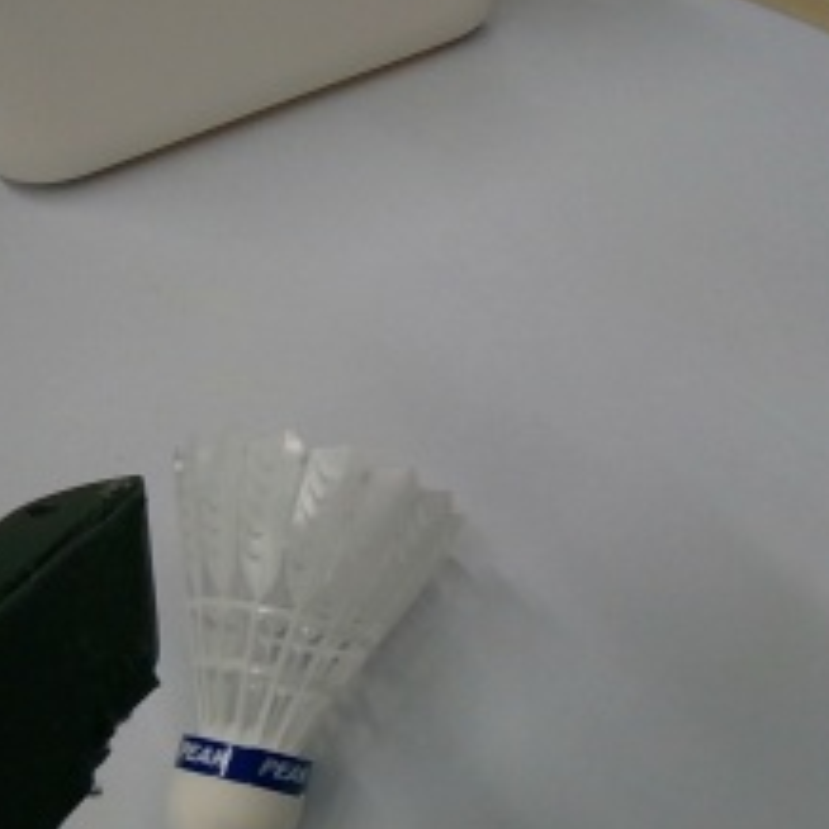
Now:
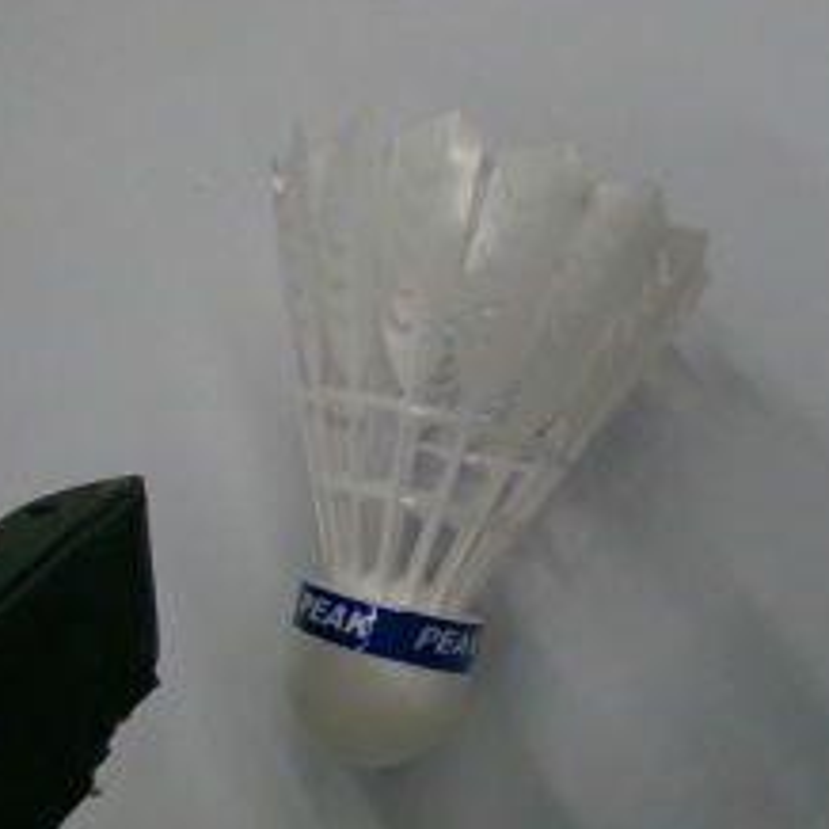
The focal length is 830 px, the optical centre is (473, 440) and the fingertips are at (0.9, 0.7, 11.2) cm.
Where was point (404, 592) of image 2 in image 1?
[254, 735]
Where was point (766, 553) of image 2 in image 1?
[521, 707]
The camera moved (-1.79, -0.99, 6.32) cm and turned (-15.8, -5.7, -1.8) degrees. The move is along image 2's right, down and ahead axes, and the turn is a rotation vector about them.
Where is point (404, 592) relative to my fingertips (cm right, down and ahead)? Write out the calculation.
Same point in image 1: (254, 735)
Lens distortion: small
Corrected for the turn = (254, 735) rotated by (15.8, 5.7, 1.8) degrees = (345, 486)
Parallax in y = 486 - 592 = -106 px
Pixels from centre = 486 - 440 = 46 px
Depth = (focal length * move down - pixels from centre * move ahead) / parallax = (830 * (-0.99) - 46 * 6.32) / (-106) = (-821.7 - 290.72) / (-106) = -1112.42 / (-106) = 10.5 cm
Right of the camera = (x - centre x) * depth / focal length = (404 - 473) * 10.5 / 830 = -0.9 cm
Down from the camera = (y - centre y) * depth / focal length = (592 - 440) * 10.5 / 830 = 1.9 cm
From the fingertips = (right, down, depth) - fingertips = (-0.9, 1.9, 10.5) - (0.9, 0.7, 11.2) = (-1.8, 1.2, -0.7) cm
Would the fingertips close on that exact spot? yes
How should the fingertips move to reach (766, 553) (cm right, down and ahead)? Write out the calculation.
Same point in image 1: (521, 707)
Lens distortion: small
Corrected for the turn = (521, 707) rotated by (15.8, 5.7, 1.8) degrees = (596, 473)
Parallax in x = 596 - 766 = -170 px
Pixels from centre = 596 - 473 = 123 px
Depth = (focal length * move right - pixels from centre * move ahead) / parallax = (830 * (-1.79) - 123 * 6.32) / (-170) = (-1485.7 - 777.36) / (-170) = -2263.06 / (-170) = 13.3 cm
Right of the camera = (x - centre x) * depth / focal length = (766 - 473) * 13.3 / 830 = 4.7 cm
Down from the camera = (y - centre y) * depth / focal length = (553 - 440) * 13.3 / 830 = 1.8 cm
From the fingertips = (right, down, depth) - fingertips = (4.7, 1.8, 13.3) - (0.9, 0.7, 11.2) = (3.8, 1.1, 2.1) cm
Would the fingertips close on that exact spot? no
